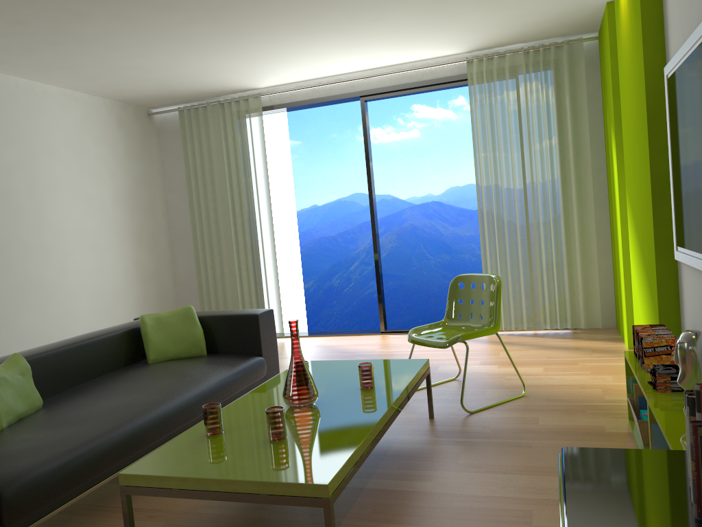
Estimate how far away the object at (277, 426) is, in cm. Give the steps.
Opposite edges: (274, 406), (278, 441)
Actual span ≈ 14.1 cm
Span in the image = √((278 - 274)² + (441 - 406)²) = 35 px
Focal length ≈ 610 px
Depth = focal length × actual span / span in the image = 610 × 14.1 / 35 = 245.7 cm
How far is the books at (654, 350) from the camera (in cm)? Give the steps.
Opposite edges: (648, 325), (648, 371)
Actual span ≈ 21.7 cm
Span in the image = 371 - 325 = 46 px
Depth = focal length × actual span / span in the image = 610 × 21.7 / 46 = 287.8 cm
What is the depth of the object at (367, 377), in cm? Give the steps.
Opposite edges: (365, 361), (368, 390)
Actual span ≈ 14.0 cm
Span in the image = √((368 - 365)² + (390 - 361)²) = 29 px
Depth = focal length × actual span / span in the image = 610 × 14.0 / 29 = 294.5 cm
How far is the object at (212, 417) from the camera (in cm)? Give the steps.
Opposite edges: (211, 402), (214, 435)
Actual span ≈ 13.9 cm
Span in the image = √((214 - 211)² + (435 - 402)²) = 33 px
Depth = focal length × actual span / span in the image = 610 × 13.9 / 33 = 256.9 cm
